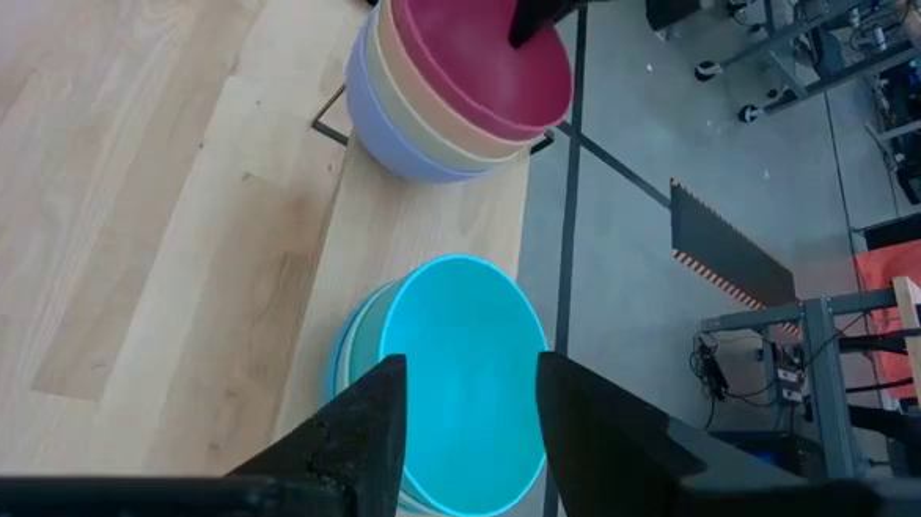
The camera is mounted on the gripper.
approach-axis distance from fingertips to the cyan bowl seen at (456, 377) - 24 centimeters
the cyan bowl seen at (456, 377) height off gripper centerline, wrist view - 15 centimeters down
